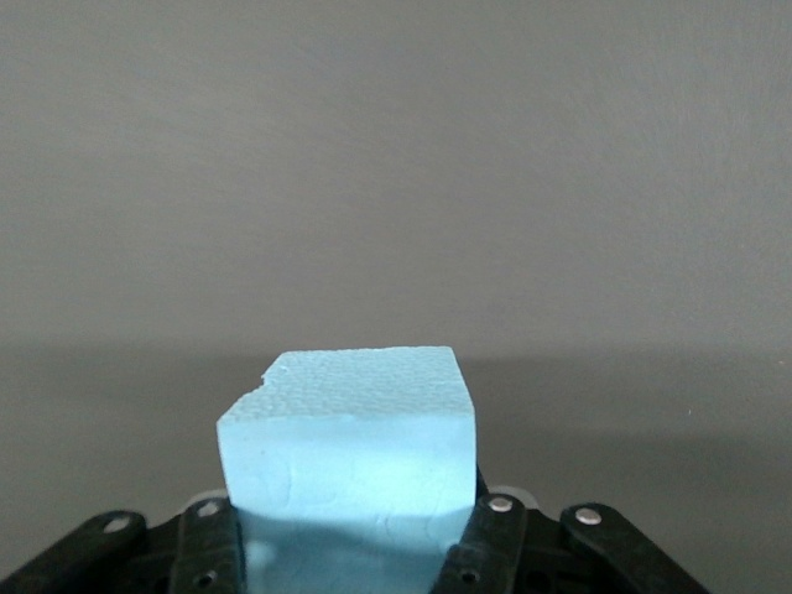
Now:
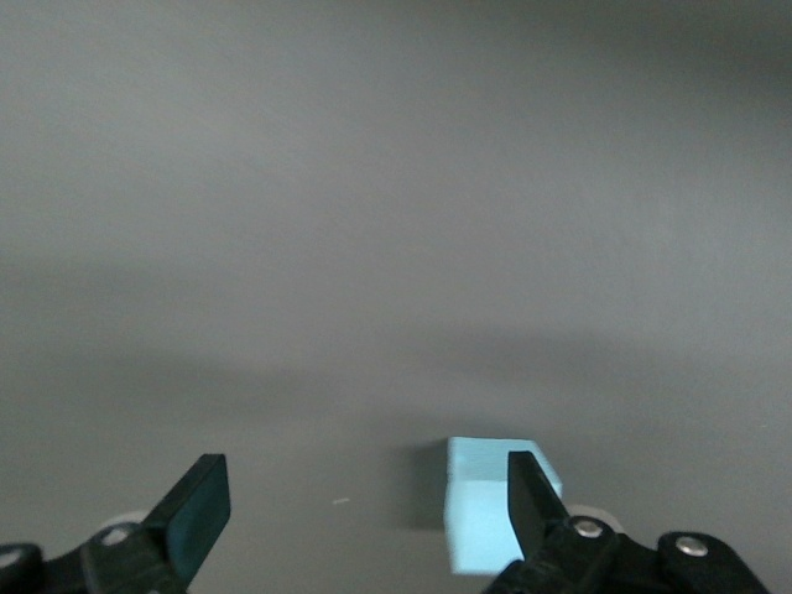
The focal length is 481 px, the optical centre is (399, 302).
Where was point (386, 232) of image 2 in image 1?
[266, 31]
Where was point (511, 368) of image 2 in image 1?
[451, 181]
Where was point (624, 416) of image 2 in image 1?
[610, 225]
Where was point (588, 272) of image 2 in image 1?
[527, 39]
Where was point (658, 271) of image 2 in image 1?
[620, 21]
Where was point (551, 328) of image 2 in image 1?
[492, 121]
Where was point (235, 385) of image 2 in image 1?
[121, 257]
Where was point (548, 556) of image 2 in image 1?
on the gripper
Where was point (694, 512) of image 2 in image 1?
[729, 345]
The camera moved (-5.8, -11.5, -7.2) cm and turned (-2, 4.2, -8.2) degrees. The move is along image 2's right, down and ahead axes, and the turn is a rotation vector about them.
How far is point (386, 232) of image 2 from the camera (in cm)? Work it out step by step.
In image 1: (266, 31)
Lens distortion: small
Corrected for the turn = (266, 31) rotated by (2, -4.2, 8.2) degrees = (267, -17)
Shift in y = -17 - 232 = -249 px
Pixels from centre = -17 - 302 = -319 px
Depth = (focal length * move down - pixels from centre * move ahead) / shift = (481 * (-11.5) - (-319) * (-7.2)) / (-249) = (-5531.5 - 2296.8) / (-249) = -7828.3 / (-249) = 31.4 cm
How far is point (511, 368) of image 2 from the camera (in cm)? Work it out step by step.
In image 1: (451, 181)
Lens distortion: small
Corrected for the turn = (451, 181) rotated by (2, -4.2, 8.2) degrees = (434, 170)
Shift in y = 170 - 368 = -198 px
Pixels from centre = 170 - 302 = -132 px
Depth = (focal length * move down - pixels from centre * move ahead) / shift = (481 * (-11.5) - (-132) * (-7.2)) / (-198) = (-5531.5 - 950.4) / (-198) = -6481.9 / (-198) = 32.7 cm
